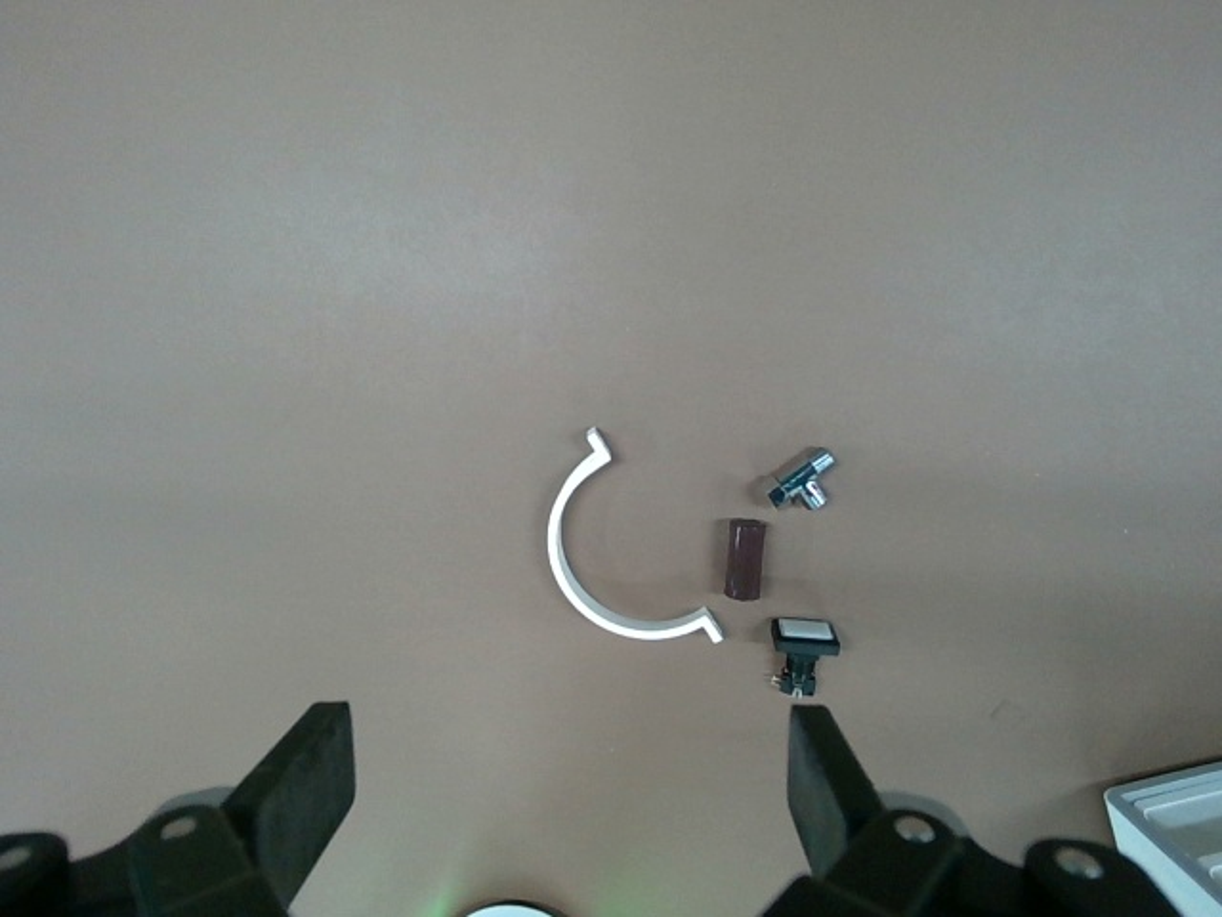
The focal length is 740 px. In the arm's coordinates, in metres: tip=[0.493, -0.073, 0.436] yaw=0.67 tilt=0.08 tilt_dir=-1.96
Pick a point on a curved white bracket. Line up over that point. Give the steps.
Curved white bracket: pixel (596, 612)
Where the gripper would land: (640, 474)
Offset right in the picture ≈ -0.037 m
Offset up in the picture ≈ -0.111 m
Picture right, in the arm's axes = (cos(yaw), sin(yaw)) = (cos(0.67), sin(0.67)) = (0.784, 0.621)
Picture up, in the arm's axes = (-sin(yaw), cos(yaw)) = (-0.621, 0.784)
Move = offset right × picture right + offset up × picture up = -0.037 × (0.784, 0.621) + (-0.111) × (-0.621, 0.784) = (0.040, -0.110) m
Target = tip + move = (0.493, -0.073) + (0.040, -0.110) = (0.533, -0.183) m
Length of the move = √(0.040² + (-0.110)²) = 0.117 m
Lined up before the move (within 0.02 m)? 0.117 ≥ 0.02, so no
